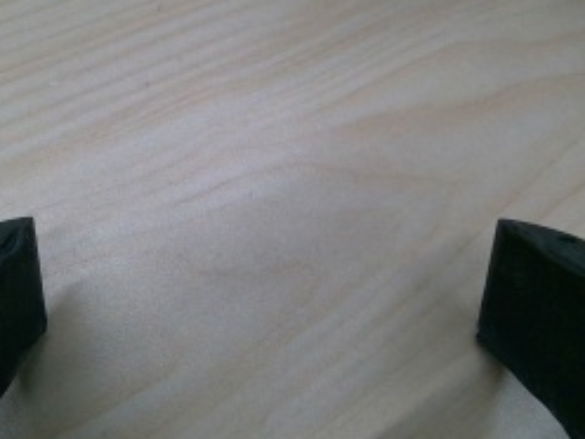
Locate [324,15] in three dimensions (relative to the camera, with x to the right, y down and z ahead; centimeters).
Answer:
(0.8, -5.7, 14.5)

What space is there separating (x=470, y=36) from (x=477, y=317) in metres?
0.079

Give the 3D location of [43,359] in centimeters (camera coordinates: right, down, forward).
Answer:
(-4.8, 2.7, 9.4)

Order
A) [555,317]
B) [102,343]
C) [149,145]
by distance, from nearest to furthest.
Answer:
[555,317], [102,343], [149,145]

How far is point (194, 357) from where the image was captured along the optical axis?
98mm

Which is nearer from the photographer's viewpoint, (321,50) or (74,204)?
(74,204)

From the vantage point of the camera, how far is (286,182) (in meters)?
0.119

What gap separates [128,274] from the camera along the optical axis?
0.104 meters

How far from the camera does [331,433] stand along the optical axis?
9.6cm

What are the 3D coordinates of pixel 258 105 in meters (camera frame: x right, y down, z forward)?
(-0.009, -0.028, 0.128)

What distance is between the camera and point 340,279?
0.110 m

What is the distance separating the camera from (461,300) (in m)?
0.111

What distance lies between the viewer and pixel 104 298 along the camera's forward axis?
101 mm

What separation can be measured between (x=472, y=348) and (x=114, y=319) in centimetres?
7.2

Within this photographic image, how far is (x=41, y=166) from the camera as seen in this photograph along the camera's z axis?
11.2 cm

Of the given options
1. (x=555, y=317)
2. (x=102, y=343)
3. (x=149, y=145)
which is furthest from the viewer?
(x=149, y=145)

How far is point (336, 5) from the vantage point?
0.147m

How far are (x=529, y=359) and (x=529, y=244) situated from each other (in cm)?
1.7

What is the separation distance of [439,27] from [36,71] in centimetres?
10.9

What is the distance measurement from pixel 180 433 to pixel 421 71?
105 mm

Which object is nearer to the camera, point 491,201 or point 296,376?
point 296,376

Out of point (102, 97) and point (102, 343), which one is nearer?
point (102, 343)
